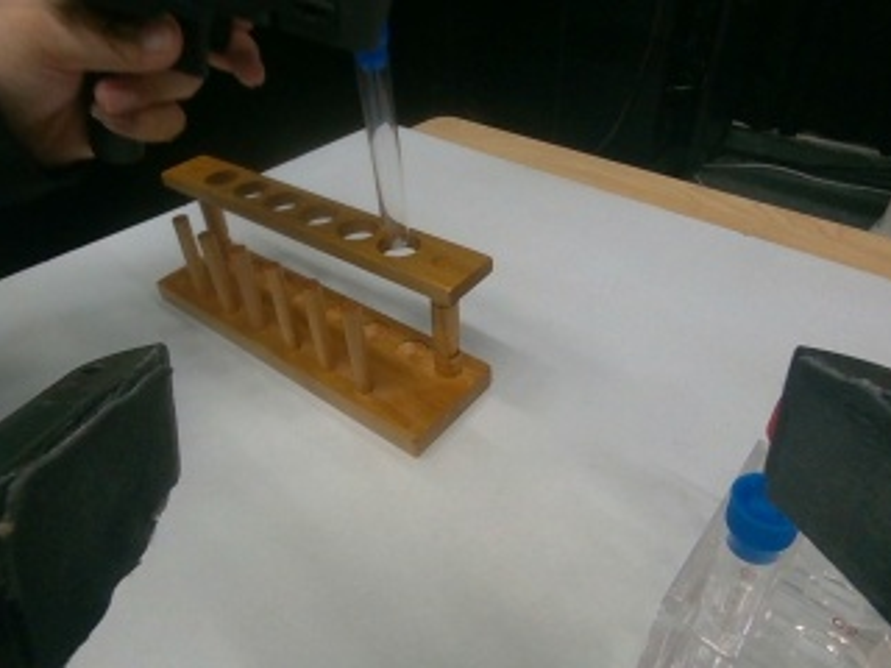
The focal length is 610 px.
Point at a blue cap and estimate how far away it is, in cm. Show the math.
Position in the image: (764, 533)
Opposite edges: (732, 487), (776, 559)
Size in the image = √((776 − 732)² + (559 − 487)²) = 84 px
True size ≈ 2.0 cm
Depth = focal length × true size / size in the image = 610 × 2.0 / 84 = 14.5 cm
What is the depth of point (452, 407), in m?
0.317
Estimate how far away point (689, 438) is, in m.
0.307
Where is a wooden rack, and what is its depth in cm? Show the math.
Position in the image: (393, 374)
Opposite edges: (291, 377), (351, 210)
Size in the image = √((351 − 291)² + (377 − 210)²) = 177 px
True size ≈ 10.2 cm
Depth = focal length × true size / size in the image = 610 × 10.2 / 177 = 35.2 cm
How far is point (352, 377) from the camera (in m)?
0.339
